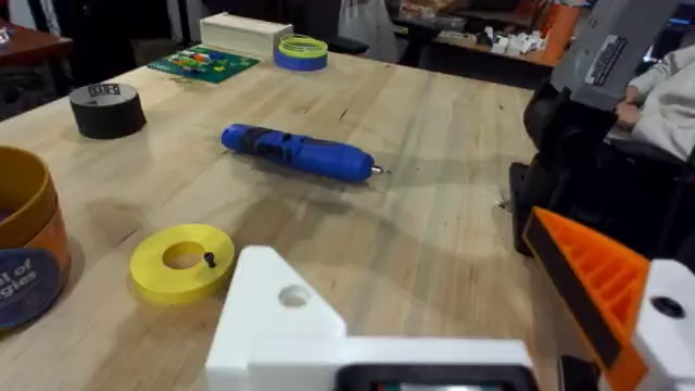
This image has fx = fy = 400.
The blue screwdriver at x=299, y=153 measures 4.4 cm across.
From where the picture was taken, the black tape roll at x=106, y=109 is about 52.2 cm away.
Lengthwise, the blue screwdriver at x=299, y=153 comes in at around 21.5 cm.
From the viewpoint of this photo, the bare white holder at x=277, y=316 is 12.4 cm away.
